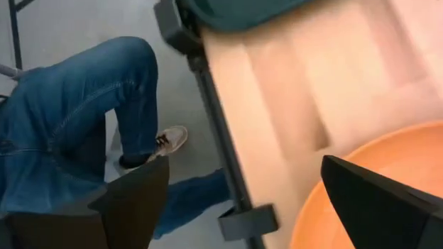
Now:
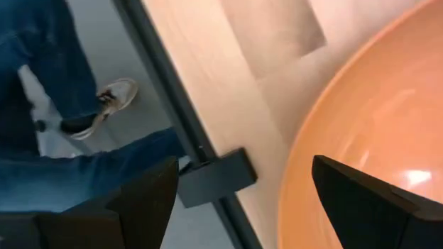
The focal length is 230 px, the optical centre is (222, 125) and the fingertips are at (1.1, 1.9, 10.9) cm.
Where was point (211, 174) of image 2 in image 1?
[247, 219]
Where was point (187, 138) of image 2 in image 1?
[234, 191]
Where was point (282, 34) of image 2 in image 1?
[304, 136]
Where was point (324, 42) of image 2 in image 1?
[331, 144]
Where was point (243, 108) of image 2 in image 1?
[275, 177]
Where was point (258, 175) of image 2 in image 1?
[279, 226]
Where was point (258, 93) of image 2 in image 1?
[285, 170]
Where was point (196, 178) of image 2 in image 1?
[236, 220]
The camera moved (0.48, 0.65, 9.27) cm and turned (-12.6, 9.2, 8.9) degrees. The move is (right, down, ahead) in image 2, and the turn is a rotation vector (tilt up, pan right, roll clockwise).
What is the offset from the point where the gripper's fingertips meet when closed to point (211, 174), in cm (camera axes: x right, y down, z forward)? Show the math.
Same point in image 1: (247, 219)
Lens distortion: small
Corrected for the turn = (247, 219) rotated by (12.6, -9.2, -8.9) degrees = (219, 162)
Shift in y = 162 - 174 = -12 px
Pixels from centre = 162 - 125 = 37 px
Depth = (focal length * move down - pixels from centre * move ahead) / shift = (230 * 0.65 - 37 * 9.27) / (-12) = (149.5 - 342.99) / (-12) = -193.49 / (-12) = 16.1 cm
Right of the camera = (x - centre x) * depth / focal length = (211 - 222) * 16.1 / 230 = -0.8 cm
Down from the camera = (y - centre y) * depth / focal length = (174 - 125) * 16.1 / 230 = 3.4 cm
Offset = (right, down, depth) - fingertips = (-0.8, 3.4, 16.1) - (1.1, 1.9, 10.9) = (-1.9, 1.5, 5.2) cm
Is that point where the fingertips would close? no
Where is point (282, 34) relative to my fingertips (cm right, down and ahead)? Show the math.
Same point in image 1: (304, 136)
Lens distortion: small
Corrected for the turn = (304, 136) rotated by (12.6, -9.2, -8.9) degrees = (262, 76)
Shift in y = 76 - 34 = 42 px
Pixels from centre = 76 - 125 = -49 px
Depth = (focal length * move down - pixels from centre * move ahead) / shift = (230 * 0.65 - (-49) * 9.27) / 42 = (149.5 - (-454.23)) / 42 = 603.73 / 42 = 14.4 cm
Right of the camera = (x - centre x) * depth / focal length = (282 - 222) * 14.4 / 230 = 3.8 cm
Down from the camera = (y - centre y) * depth / focal length = (34 - 125) * 14.4 / 230 = -5.7 cm
Offset = (right, down, depth) - fingertips = (3.8, -5.7, 14.4) - (1.1, 1.9, 10.9) = (2.7, -7.6, 3.5) cm
Is that point where the fingertips would close? no
